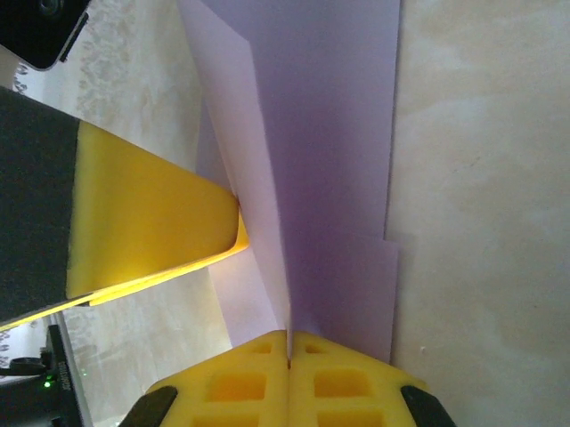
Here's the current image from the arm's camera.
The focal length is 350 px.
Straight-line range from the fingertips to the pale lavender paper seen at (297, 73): 80 mm.
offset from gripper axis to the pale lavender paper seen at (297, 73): Right 3 mm, up 66 mm.
